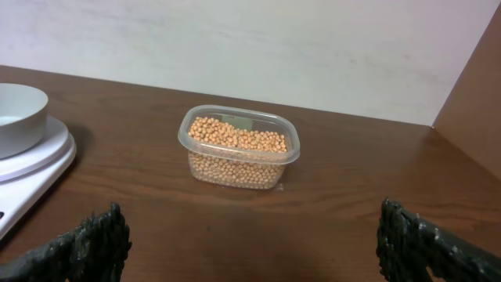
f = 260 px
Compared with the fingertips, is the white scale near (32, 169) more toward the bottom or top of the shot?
top

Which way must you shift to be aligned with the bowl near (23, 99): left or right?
left

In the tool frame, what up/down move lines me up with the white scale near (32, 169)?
2.9 in down

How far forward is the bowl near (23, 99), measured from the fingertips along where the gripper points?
9.3 in

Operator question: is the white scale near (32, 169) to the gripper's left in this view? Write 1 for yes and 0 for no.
1

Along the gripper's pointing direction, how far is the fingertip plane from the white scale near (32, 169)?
6.4 in

